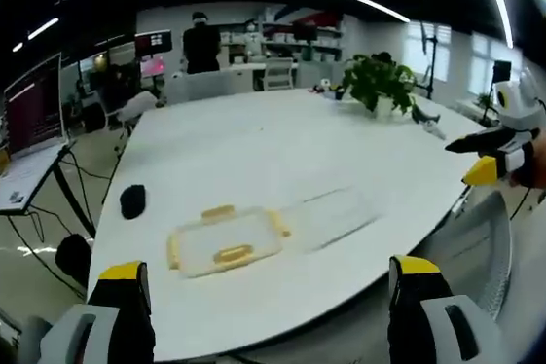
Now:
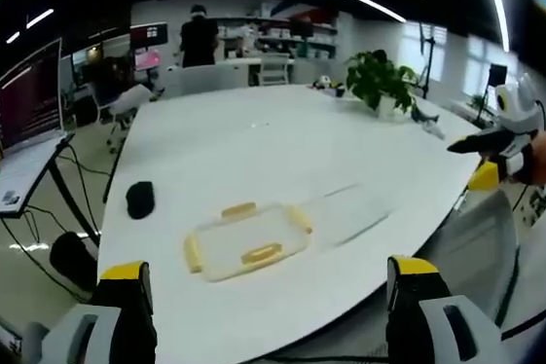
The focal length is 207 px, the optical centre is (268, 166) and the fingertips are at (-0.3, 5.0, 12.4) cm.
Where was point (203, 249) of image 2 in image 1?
[182, 248]
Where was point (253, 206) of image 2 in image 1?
[232, 209]
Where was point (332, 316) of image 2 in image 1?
[304, 319]
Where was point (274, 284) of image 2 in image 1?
[245, 284]
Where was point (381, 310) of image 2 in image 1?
[362, 316]
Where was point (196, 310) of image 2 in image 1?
[170, 304]
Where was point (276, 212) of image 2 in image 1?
[256, 216]
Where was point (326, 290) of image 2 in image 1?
[298, 293]
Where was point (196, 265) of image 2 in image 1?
[174, 262]
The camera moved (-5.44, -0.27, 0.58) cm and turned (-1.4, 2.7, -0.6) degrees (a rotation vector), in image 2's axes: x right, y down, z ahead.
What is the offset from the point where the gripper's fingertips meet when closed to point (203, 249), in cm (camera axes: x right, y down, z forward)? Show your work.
Match in image 1: (182, 248)
Lens distortion: too large to triangulate
Depth ~ 29.6 cm
Right of the camera ~ -10.4 cm
Down from the camera ~ 12.9 cm
Offset = (right, down, depth) - fingertips = (-10.4, 12.9, 29.6) - (-0.3, 5.0, 12.4) = (-10.1, 7.9, 17.2) cm
Between the fingers? no
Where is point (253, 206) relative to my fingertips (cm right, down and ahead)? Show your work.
Match in image 1: (232, 209)
Lens distortion: small
Corrected for the turn = (232, 209) rotated by (1.4, -2.7, 0.6) degrees = (222, 204)
Parallax in x = 222 - 253 = -31 px
Pixels from centre = 222 - 268 = -46 px
Depth = (focal length * move right - pixels from centre * move ahead) / parallax = (207 * (-5.44) - (-46) * 0.58) / (-31) = (-1126.08 - (-26.68)) / (-31) = -1099.4 / (-31) = 35.5 cm
Right of the camera = (x - centre x) * depth / focal length = (253 - 268) * 35.5 / 207 = -2.6 cm
Down from the camera = (y - centre y) * depth / focal length = (206 - 166) * 35.5 / 207 = 6.9 cm
Offset = (right, down, depth) - fingertips = (-2.6, 6.9, 35.5) - (-0.3, 5.0, 12.4) = (-2.3, 1.9, 23.1) cm
Between the fingers? no
